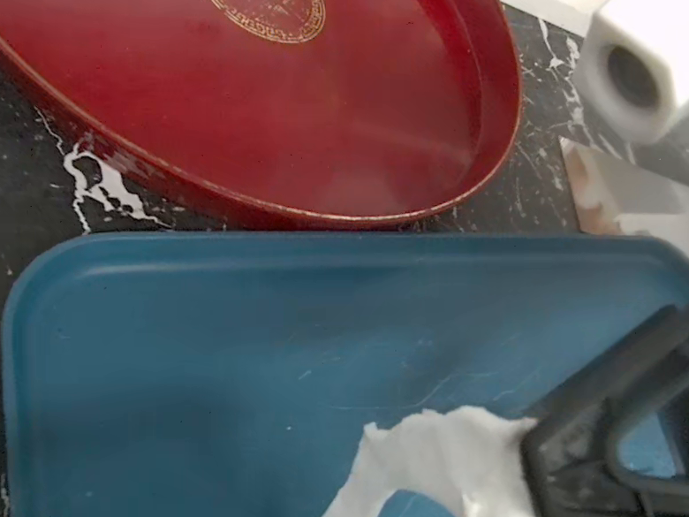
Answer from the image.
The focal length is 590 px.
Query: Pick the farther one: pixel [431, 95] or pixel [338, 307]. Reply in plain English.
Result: That would be pixel [431, 95].
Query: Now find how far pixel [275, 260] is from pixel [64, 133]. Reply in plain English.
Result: Somewhere around 93 mm.
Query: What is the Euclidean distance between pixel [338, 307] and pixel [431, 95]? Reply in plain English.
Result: Around 159 mm, point to point.
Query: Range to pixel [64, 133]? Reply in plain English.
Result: Maybe 244 mm.
